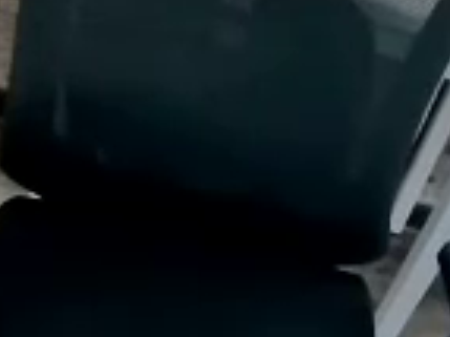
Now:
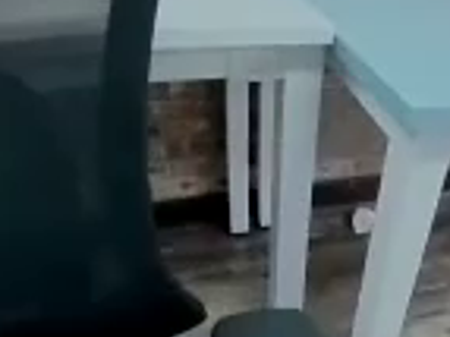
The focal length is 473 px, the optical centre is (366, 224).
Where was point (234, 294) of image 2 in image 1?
hidden
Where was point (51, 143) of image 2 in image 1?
[363, 69]
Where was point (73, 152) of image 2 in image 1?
[374, 83]
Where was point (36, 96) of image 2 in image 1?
[369, 31]
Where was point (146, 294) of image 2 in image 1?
[361, 215]
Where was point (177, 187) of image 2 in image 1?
hidden
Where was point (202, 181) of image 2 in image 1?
hidden
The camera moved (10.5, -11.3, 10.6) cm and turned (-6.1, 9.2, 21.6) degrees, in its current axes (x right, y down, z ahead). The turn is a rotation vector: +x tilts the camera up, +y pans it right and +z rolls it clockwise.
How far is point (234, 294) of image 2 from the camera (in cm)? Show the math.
Same point in image 1: hidden, so can't triangulate
Depth ~ 116.8 cm
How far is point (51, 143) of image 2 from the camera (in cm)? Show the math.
Same point in image 1: (363, 69)
Lens distortion: too large to triangulate
Depth ~ 32.8 cm
